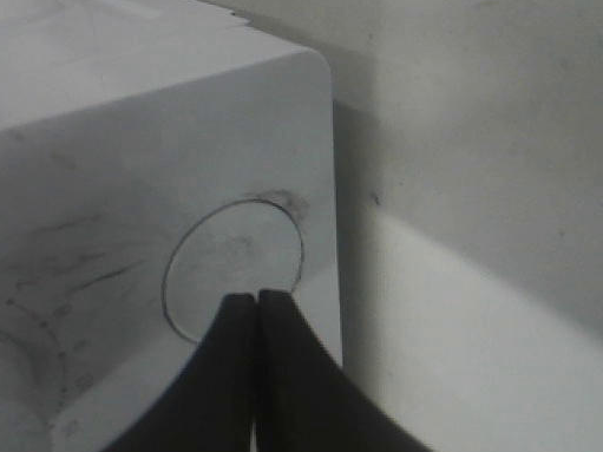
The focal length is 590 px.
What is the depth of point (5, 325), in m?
0.106
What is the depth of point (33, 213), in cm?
10.3
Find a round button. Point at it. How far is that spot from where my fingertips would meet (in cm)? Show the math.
Where the fingertips would meet: at (254, 336), depth ≈ 12.0 cm
Round button: at (220, 259), depth ≈ 12.8 cm
Forward = object depth - fingertip depth = 12.8 - 12.0 = 0.8 cm
Right of the fingertips ≈ -0.8 cm
Down from the fingertips ≈ -1.5 cm
Straight-line distance = √(forward² + right² + down²) = √(0.8² + (-0.8)² + (-1.5)²) = 1.9 cm
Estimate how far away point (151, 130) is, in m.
0.110
